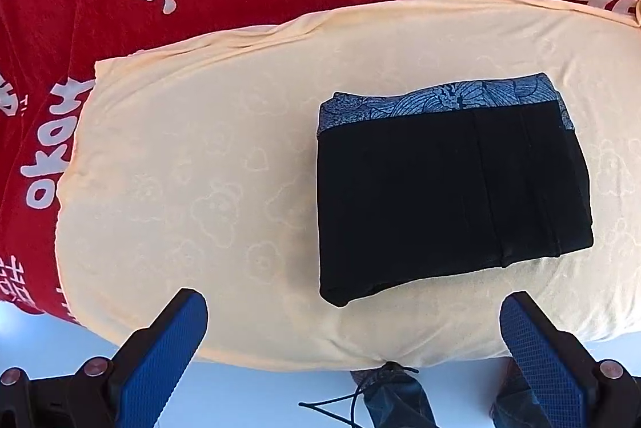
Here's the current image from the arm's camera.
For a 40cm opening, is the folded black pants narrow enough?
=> Yes
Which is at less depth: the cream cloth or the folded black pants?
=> The folded black pants
